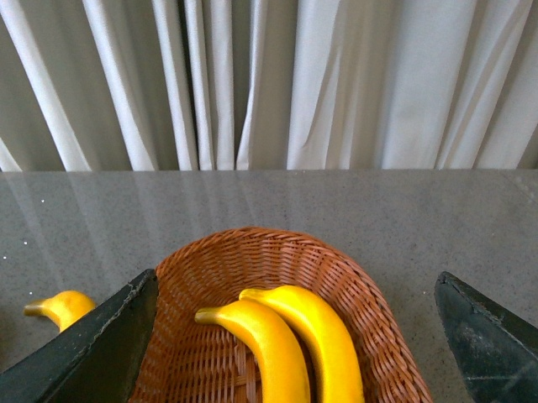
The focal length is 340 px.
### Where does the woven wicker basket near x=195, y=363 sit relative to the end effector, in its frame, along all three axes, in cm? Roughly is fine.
Left by 8 cm, down by 22 cm and forward by 12 cm

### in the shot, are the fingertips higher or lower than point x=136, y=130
Lower

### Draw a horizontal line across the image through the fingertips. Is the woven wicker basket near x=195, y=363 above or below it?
Below

